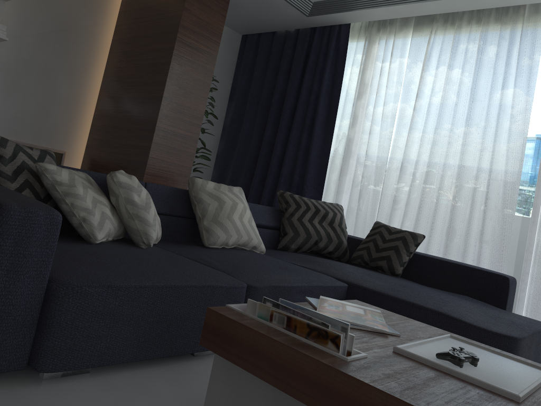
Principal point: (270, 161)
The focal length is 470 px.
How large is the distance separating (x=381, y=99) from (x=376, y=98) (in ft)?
0.18

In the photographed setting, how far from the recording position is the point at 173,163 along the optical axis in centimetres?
390

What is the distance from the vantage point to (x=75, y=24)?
14.2ft

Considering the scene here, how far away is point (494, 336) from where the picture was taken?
2098 mm

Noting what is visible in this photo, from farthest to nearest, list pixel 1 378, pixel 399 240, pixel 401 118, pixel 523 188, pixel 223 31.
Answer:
pixel 223 31 > pixel 401 118 > pixel 523 188 > pixel 399 240 > pixel 1 378

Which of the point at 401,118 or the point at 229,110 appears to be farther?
the point at 229,110

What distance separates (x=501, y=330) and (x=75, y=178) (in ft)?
6.65

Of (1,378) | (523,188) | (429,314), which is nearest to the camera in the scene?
(1,378)

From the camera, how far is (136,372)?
5.13 ft

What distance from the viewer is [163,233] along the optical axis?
2677mm

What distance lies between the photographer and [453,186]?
386cm

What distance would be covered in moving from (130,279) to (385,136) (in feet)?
10.6

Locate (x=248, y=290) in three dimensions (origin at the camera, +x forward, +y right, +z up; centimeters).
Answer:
(198, -9, -55)

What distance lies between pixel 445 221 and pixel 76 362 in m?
3.18

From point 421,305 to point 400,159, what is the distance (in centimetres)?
207

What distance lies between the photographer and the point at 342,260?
349 centimetres

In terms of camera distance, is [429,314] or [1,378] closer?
[1,378]

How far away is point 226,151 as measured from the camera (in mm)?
5529

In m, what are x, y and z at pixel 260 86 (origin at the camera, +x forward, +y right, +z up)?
(5.41, -0.12, 0.87)

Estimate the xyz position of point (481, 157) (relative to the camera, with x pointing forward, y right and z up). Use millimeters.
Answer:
(3719, 1682, 28)

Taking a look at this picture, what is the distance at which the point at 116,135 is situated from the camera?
4097 millimetres

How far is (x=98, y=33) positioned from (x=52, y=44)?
1.56 feet

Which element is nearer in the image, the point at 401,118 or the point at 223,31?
the point at 401,118
